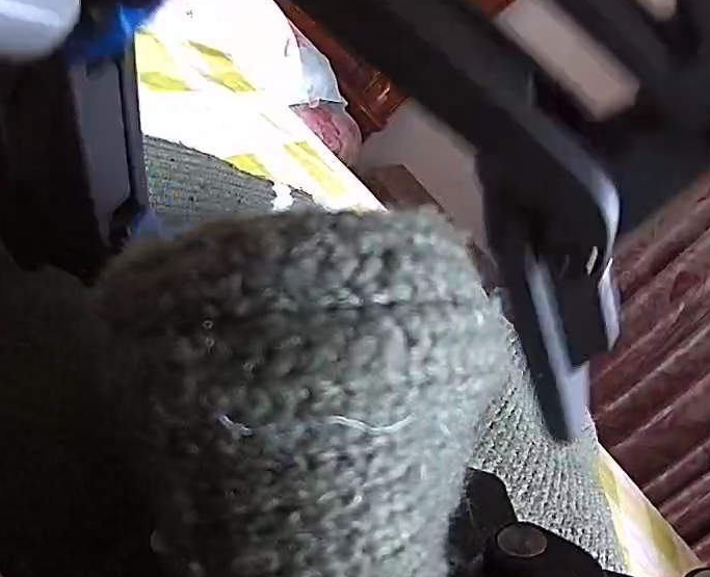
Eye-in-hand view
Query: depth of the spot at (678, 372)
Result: roughly 1021 mm
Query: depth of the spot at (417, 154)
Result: roughly 1852 mm
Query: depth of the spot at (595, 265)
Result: roughly 97 mm
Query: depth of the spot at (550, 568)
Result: roughly 78 mm
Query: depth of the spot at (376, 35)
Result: roughly 82 mm
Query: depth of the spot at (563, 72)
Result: roughly 1678 mm
